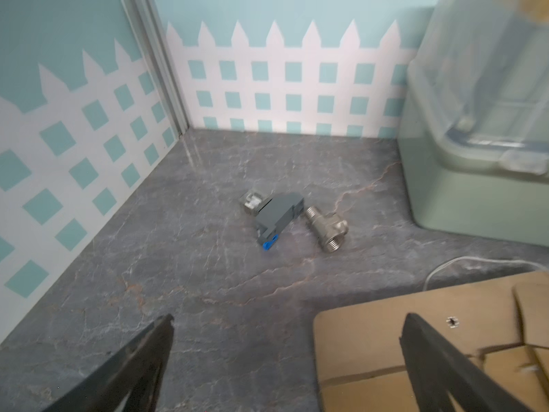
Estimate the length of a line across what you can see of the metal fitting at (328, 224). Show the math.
True size ≈ 3.3 cm
Edge pixels: (314, 233), (340, 218)
Size in pixels = √((340 − 314)² + (233 − 218)²) = 30 px
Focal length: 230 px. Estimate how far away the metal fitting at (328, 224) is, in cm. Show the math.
Depth = focal length × true size / size in pixels = 230 × 3.3 / 30 = 25.3 cm
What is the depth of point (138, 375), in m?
0.076
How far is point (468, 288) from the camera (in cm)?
20.4
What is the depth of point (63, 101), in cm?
28.6
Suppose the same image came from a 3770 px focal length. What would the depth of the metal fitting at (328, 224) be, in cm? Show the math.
Depth = focal length × true size / size in pixels = 3770 × 3.3 / 30 = 414.7 cm
